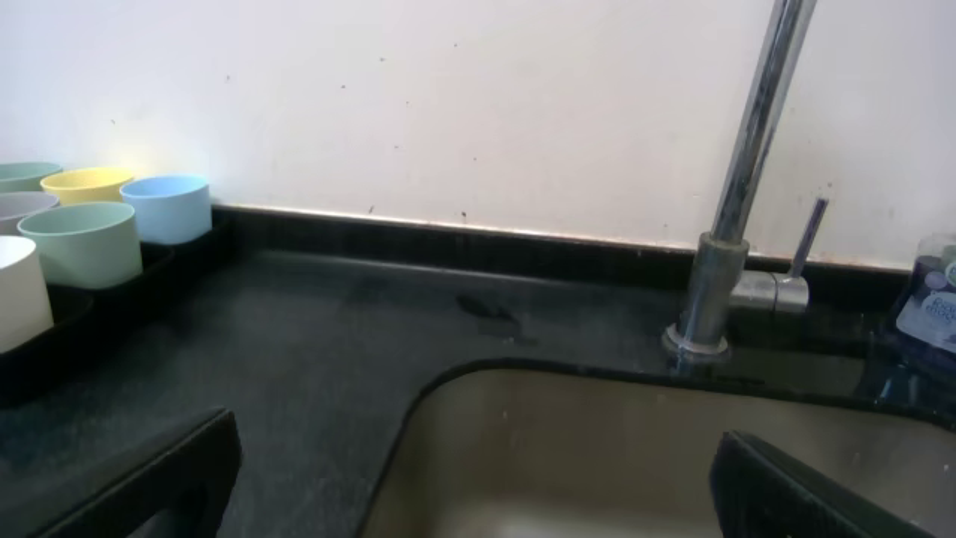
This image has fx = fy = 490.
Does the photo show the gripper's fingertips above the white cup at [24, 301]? no
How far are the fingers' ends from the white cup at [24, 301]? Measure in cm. 37.5
